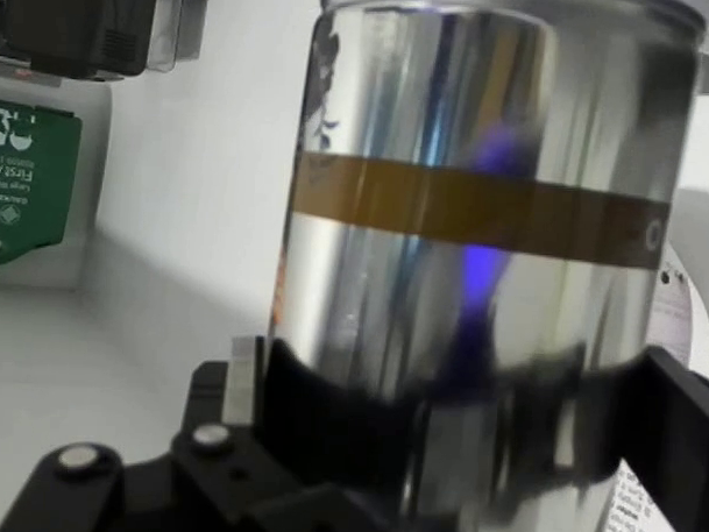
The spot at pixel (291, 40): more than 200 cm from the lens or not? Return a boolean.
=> false
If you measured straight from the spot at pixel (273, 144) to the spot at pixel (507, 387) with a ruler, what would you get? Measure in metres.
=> 0.791
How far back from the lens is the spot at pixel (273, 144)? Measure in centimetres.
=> 89.7
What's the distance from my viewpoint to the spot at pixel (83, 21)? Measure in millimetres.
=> 1036
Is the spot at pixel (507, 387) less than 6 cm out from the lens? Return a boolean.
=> false
